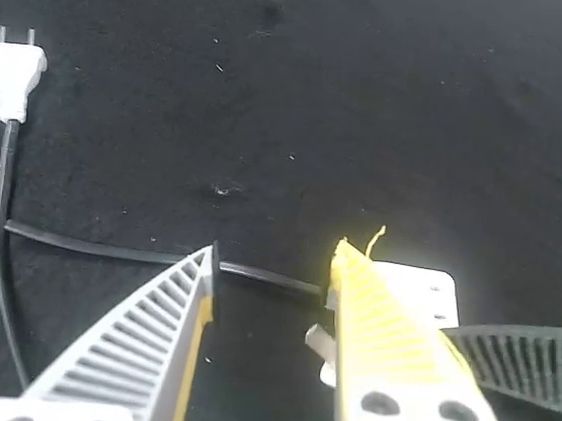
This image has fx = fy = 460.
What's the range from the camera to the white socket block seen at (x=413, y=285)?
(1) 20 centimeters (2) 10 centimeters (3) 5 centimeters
(1) 20 centimeters
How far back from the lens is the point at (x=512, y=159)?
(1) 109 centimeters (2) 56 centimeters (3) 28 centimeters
(3) 28 centimeters
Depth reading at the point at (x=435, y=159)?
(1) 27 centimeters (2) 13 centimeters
(1) 27 centimeters
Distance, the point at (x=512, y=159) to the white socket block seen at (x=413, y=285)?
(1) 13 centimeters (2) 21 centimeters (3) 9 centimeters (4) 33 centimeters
(1) 13 centimeters
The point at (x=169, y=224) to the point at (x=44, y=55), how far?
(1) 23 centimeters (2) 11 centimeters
(2) 11 centimeters
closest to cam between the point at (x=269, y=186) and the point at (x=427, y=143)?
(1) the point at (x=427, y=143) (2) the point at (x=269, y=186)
(2) the point at (x=269, y=186)
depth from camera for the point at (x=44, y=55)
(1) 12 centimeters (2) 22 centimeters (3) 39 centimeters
(2) 22 centimeters
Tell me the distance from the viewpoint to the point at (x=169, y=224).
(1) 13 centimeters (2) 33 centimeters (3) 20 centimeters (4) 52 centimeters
(3) 20 centimeters
